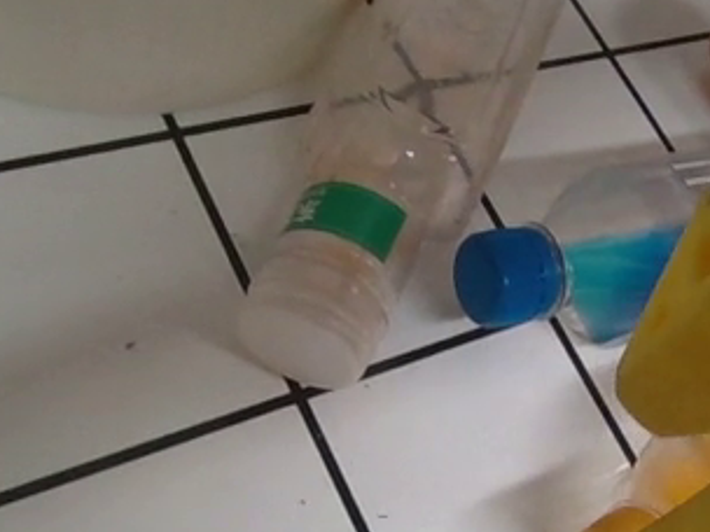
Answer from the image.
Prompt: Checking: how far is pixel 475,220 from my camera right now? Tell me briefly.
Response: Pixel 475,220 is at a depth of 13.2 in.

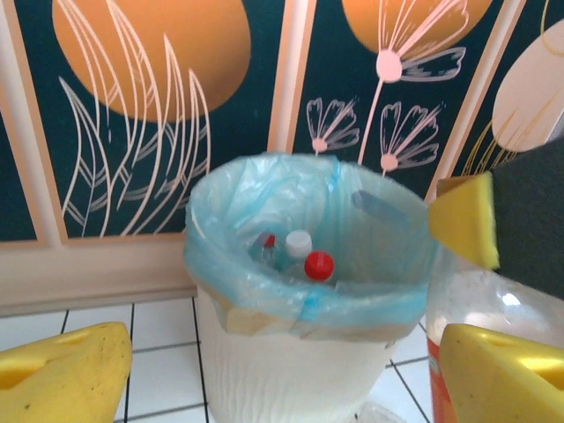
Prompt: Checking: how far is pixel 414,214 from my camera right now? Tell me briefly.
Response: Pixel 414,214 is at a depth of 16.5 in.

